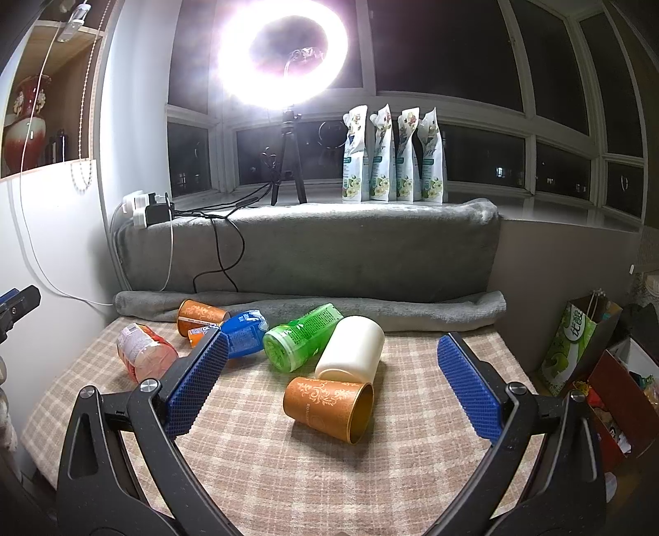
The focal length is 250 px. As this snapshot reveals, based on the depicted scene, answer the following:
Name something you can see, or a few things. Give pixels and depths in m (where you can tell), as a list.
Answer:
- orange cup [325,406]: 0.218 m
- checked cloth [288,474]: 0.185 m
- white cup [352,351]: 0.282 m
- green bottle [301,338]: 0.329 m
- grey rolled blanket [433,309]: 0.386 m
- bright ring light [282,54]

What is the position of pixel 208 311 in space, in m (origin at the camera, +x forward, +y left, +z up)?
(0.388, 0.208, -0.087)

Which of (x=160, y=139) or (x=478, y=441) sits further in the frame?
(x=160, y=139)

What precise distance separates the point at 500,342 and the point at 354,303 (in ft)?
0.861

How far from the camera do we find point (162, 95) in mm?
574

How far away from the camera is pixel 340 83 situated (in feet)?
3.144

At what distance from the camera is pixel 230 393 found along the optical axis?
0.960 feet

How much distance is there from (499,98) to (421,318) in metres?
1.285

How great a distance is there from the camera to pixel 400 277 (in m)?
0.429

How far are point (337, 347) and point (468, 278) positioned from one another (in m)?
0.283

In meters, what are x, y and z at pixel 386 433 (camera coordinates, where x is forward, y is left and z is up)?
(0.231, -0.062, -0.193)

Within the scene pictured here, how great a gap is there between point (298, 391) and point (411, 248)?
0.286 metres

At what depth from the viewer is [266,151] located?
112.9 cm

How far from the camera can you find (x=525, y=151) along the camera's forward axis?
38.05 inches

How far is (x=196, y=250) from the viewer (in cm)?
44.1

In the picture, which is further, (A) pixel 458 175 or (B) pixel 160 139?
(A) pixel 458 175

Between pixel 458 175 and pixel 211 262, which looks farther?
pixel 458 175

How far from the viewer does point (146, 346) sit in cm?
25.6
